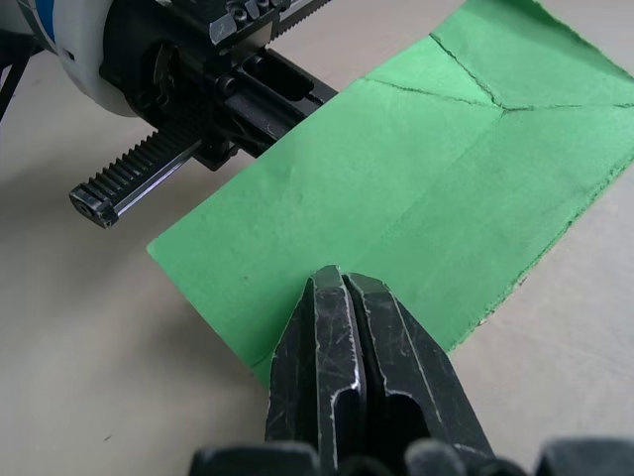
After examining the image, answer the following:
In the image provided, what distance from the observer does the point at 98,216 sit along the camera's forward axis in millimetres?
105

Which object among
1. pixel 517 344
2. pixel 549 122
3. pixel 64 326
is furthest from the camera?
pixel 64 326

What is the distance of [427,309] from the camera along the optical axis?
95mm

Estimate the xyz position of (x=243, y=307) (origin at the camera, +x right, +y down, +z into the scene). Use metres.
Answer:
(-0.020, 0.019, 0.103)

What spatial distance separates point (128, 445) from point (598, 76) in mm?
177

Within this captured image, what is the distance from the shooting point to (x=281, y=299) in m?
0.104

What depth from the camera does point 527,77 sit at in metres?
0.126

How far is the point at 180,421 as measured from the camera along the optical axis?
4.07 inches

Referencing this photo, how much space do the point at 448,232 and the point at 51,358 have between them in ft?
0.455

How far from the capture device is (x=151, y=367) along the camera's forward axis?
0.381ft

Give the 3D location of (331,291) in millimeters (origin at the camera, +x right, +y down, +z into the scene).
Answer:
(3, 12, 82)

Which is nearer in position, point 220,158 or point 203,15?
point 203,15

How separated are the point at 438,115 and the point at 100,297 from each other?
0.455 feet

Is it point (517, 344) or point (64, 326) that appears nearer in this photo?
point (517, 344)

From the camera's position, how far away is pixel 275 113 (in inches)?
4.70

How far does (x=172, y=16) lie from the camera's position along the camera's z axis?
0.109 m

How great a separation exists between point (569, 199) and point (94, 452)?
5.75 inches

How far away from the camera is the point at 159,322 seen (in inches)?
4.95

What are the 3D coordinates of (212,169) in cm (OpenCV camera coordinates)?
(-3.7, -2.3, 13.5)

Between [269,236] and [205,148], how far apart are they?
4.1cm

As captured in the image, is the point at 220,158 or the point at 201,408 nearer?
the point at 201,408

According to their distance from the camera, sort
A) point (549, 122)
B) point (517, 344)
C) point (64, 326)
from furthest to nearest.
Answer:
point (64, 326) → point (549, 122) → point (517, 344)

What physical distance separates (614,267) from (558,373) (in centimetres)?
3.3
